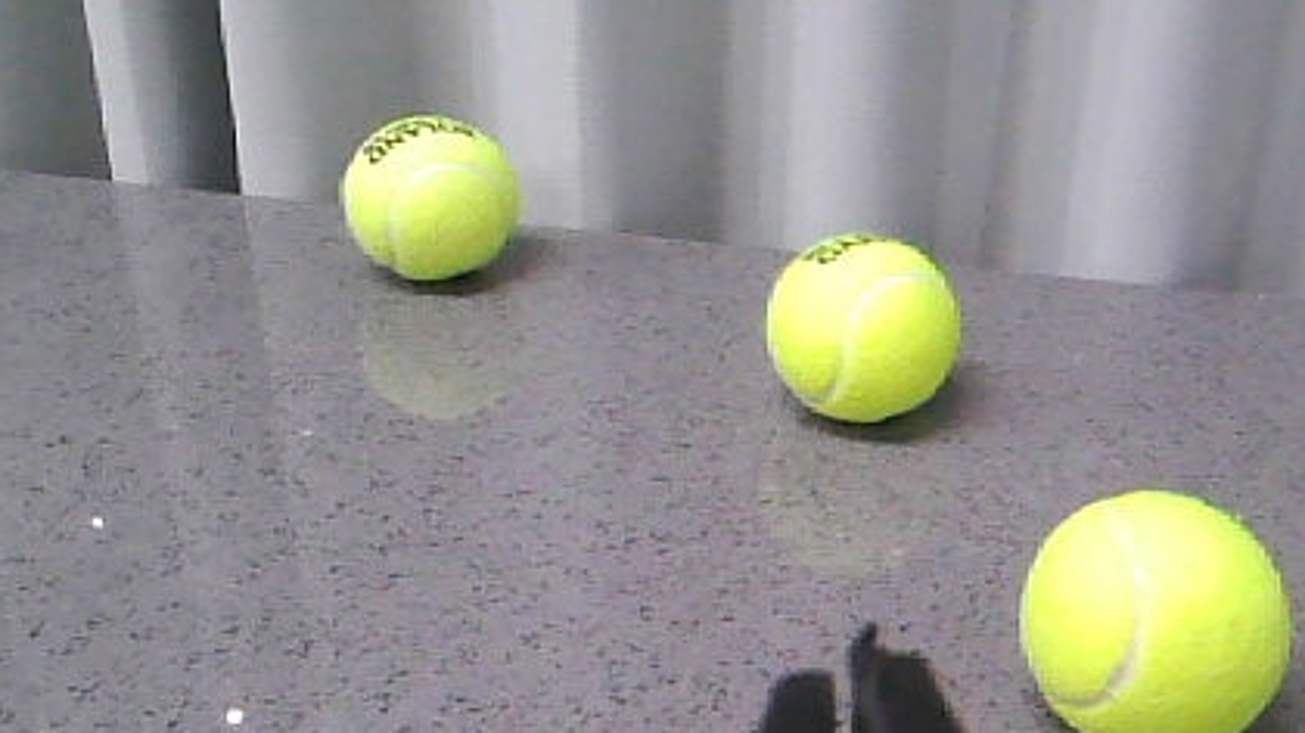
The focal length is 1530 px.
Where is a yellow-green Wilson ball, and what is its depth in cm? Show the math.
Position in the image: (1157, 613)
Edge pixels: (1020, 624), (1291, 624)
Apparent size = 1291 - 1020 = 271 px
Real size: about 6.6 cm
Distance from the camera = focal length * real size / apparent size = 1530 * 6.6 / 271 = 37.3 cm
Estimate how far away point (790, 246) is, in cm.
71.1
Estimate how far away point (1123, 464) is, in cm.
53.3
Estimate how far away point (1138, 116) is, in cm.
65.3
